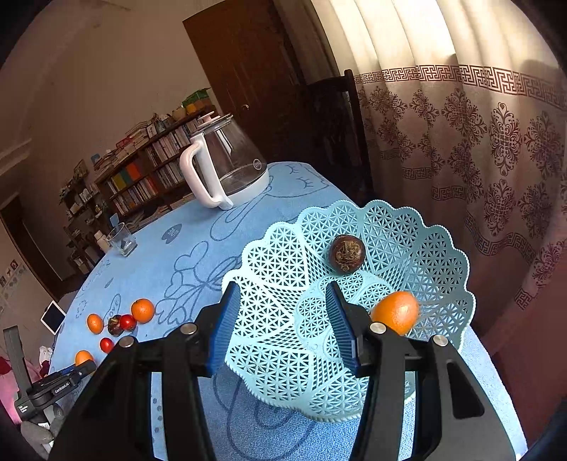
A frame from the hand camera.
**To reach the dark fruit at (347, 251) in this image, which way should the light-blue lattice basket at (282, 349) go vertically?**
up

**Against the light-blue lattice basket at (282, 349), is the orange at (396, 311) positioned right or left in this shot?**
right

**Camera-relative depth: does the orange at (396, 311) move closer or farther to get to the dark fruit at (347, 251)?**
farther

**Looking at the gripper camera image, is the dark fruit at (347, 251) wider than 7.2 centimetres? Return a boolean.**
false

